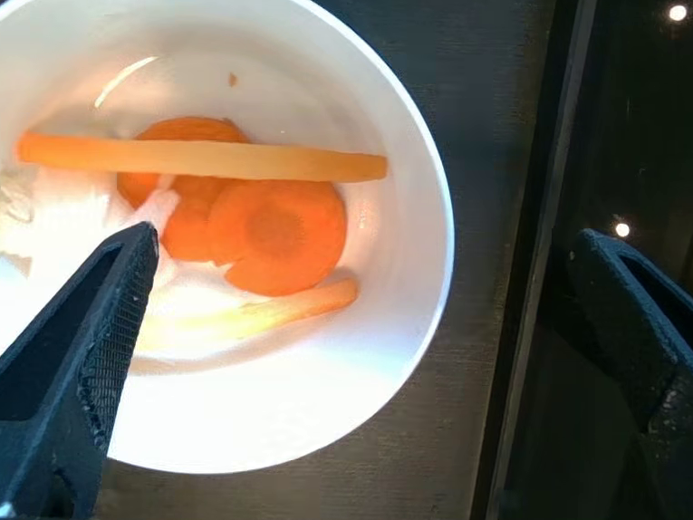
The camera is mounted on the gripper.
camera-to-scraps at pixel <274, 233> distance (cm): 17
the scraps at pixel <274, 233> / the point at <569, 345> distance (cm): 10
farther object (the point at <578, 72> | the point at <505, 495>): point at <505, 495>
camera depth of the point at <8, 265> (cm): 16
